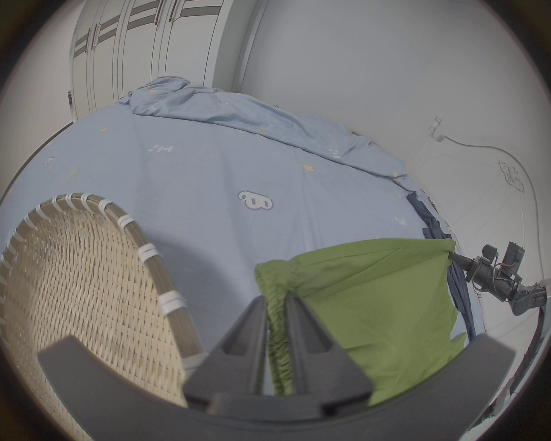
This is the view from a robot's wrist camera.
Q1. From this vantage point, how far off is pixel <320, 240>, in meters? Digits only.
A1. 0.203

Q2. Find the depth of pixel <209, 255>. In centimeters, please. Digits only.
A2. 14.2

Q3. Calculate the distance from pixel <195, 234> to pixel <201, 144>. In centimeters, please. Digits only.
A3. 22.4

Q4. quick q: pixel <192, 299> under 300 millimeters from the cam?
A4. yes

